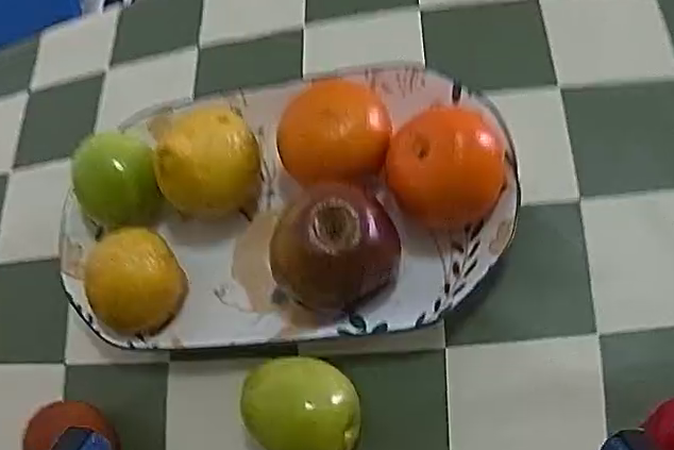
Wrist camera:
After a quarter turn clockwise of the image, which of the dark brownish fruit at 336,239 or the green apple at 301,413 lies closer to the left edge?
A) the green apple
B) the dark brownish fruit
A) the green apple
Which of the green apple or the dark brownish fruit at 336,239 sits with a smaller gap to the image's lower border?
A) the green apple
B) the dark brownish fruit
A) the green apple
